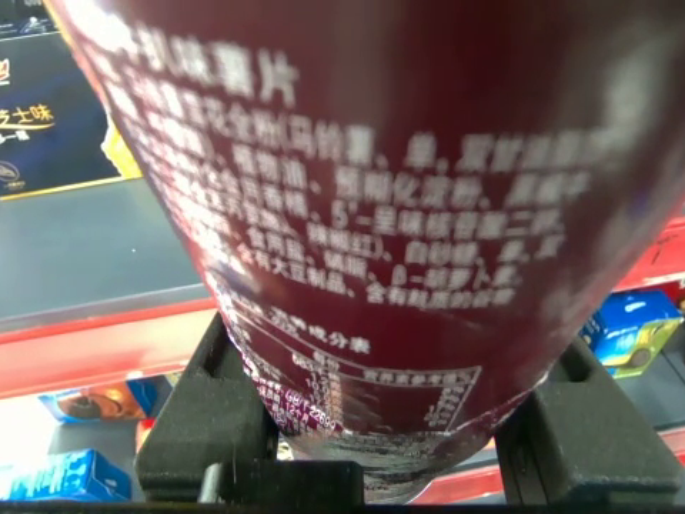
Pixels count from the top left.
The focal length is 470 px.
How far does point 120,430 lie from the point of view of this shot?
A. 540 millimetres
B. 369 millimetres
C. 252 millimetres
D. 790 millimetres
A. 540 millimetres
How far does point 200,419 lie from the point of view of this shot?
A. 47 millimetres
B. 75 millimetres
B. 75 millimetres
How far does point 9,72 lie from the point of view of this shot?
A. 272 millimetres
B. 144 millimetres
A. 272 millimetres
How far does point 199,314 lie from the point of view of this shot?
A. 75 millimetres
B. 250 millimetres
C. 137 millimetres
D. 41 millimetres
B. 250 millimetres
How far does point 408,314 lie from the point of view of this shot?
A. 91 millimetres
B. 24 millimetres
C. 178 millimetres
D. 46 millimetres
D. 46 millimetres
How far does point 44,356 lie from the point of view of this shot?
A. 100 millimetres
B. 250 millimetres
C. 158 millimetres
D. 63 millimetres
B. 250 millimetres
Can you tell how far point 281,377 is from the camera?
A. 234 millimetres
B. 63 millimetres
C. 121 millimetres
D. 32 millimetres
B. 63 millimetres
